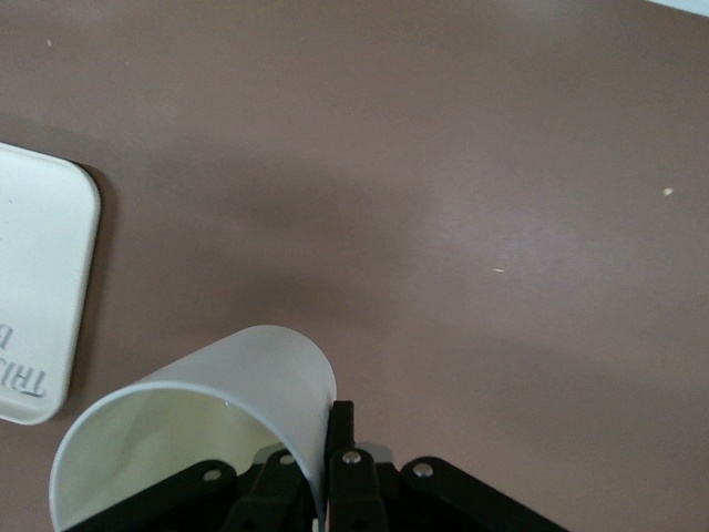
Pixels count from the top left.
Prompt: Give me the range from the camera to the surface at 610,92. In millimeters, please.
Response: 294 millimeters

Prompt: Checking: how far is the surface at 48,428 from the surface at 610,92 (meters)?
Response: 0.514 meters

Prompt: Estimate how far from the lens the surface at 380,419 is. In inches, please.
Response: 13.1 inches

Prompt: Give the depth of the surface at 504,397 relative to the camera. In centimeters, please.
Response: 32.3 centimeters

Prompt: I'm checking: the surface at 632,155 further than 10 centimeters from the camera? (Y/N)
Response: Y

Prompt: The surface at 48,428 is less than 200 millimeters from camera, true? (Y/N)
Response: N

